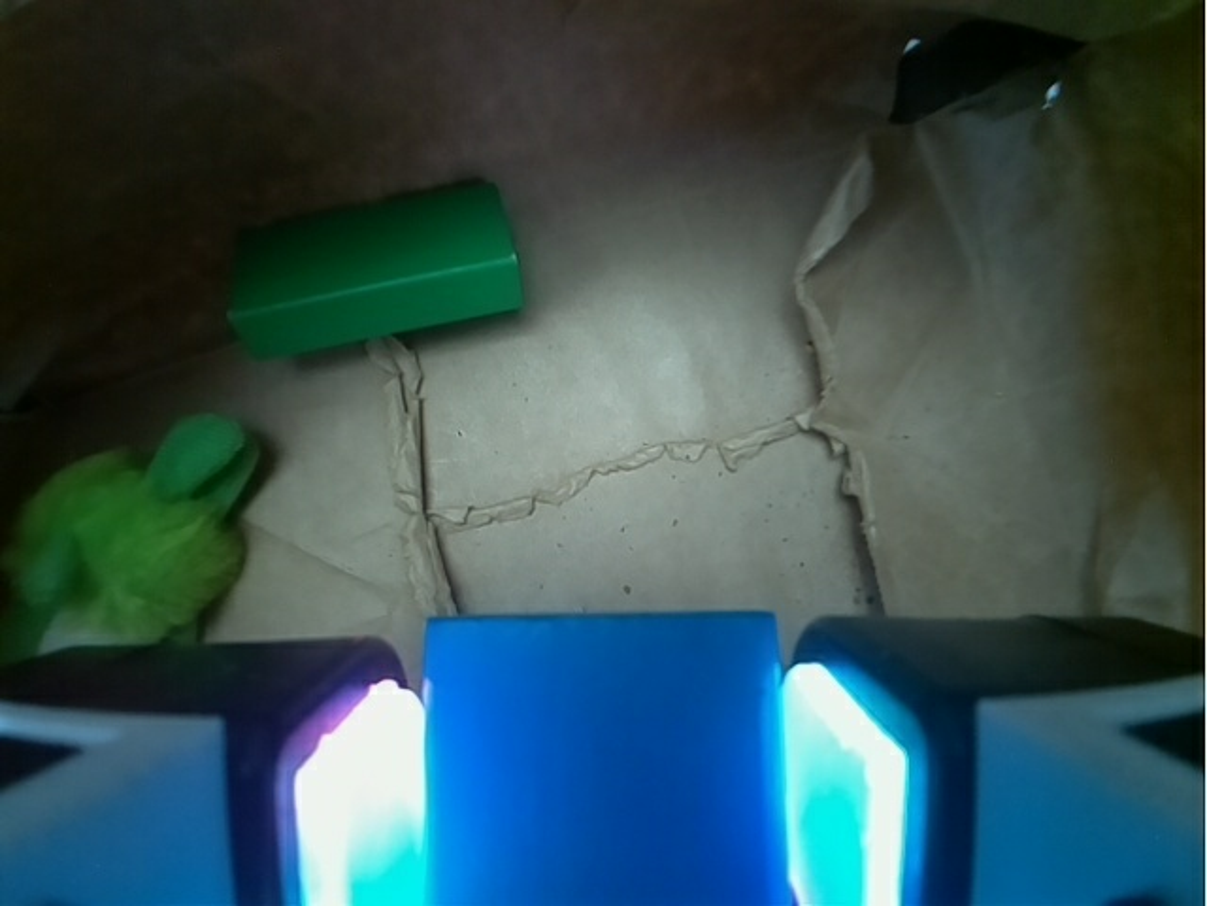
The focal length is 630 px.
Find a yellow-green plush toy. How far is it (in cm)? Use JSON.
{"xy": [134, 536], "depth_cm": 12.6}
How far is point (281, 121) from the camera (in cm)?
11.9
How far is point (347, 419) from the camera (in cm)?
16.1
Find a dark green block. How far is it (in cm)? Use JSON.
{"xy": [378, 267], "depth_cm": 13.7}
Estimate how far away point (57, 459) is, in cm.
14.9
